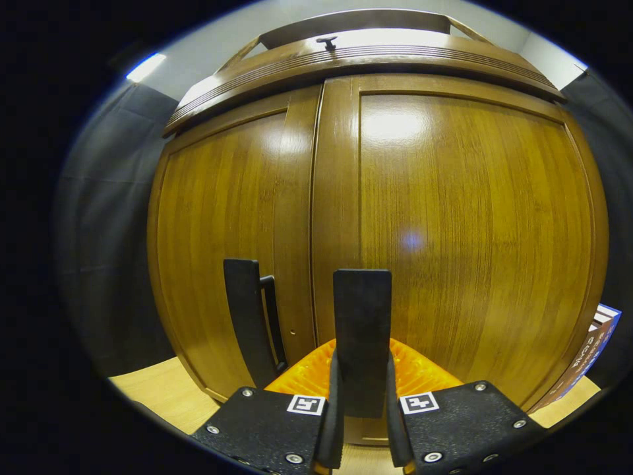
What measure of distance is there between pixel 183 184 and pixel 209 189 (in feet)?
0.20

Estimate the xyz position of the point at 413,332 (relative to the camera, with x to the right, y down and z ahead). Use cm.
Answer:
(7.2, 8.5, 13.6)

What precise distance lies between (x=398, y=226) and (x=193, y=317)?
266 mm

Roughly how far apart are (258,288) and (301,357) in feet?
0.30

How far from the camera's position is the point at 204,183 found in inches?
8.16

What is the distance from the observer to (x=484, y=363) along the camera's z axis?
111mm

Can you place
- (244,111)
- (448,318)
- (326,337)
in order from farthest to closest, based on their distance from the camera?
(244,111) → (326,337) → (448,318)

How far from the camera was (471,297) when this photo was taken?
4.77 inches

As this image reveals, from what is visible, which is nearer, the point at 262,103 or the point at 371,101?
the point at 371,101

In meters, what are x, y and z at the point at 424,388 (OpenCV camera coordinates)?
(0.045, 0.079, 0.063)

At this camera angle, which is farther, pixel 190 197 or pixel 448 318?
pixel 190 197

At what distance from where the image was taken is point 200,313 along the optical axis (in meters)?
0.21

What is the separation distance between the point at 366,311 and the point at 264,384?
134 millimetres

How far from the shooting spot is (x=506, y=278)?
0.365 ft

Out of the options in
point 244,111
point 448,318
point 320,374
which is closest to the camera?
point 320,374

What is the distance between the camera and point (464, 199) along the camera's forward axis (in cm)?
12.5

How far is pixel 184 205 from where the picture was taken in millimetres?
220

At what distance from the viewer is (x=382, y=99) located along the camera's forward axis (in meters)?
0.15

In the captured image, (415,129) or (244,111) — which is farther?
(244,111)

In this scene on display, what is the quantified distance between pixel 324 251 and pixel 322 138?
0.345 feet

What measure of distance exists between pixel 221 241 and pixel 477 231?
22.5 cm

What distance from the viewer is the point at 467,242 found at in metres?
0.12

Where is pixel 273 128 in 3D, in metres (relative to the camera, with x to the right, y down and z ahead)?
(-0.047, -0.120, 0.179)
